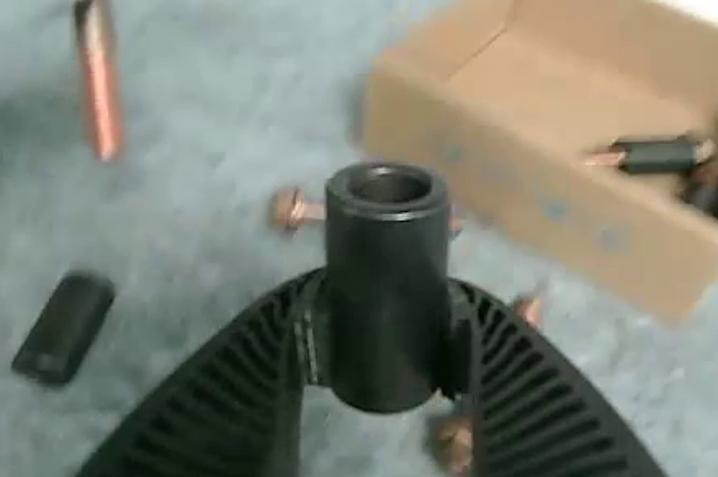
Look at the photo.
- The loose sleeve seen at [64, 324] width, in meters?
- Looks like 0.018 meters.
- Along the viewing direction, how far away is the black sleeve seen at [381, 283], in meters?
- About 0.107 meters from the camera.
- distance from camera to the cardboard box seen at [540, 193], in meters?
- Roughly 0.276 meters from the viewpoint.
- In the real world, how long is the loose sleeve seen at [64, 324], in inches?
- Around 1.5 inches, longest side.
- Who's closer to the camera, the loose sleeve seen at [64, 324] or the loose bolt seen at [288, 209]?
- Pretty sure it's the loose sleeve.
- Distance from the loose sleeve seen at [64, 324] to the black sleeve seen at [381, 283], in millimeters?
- I'd say 165 millimeters.
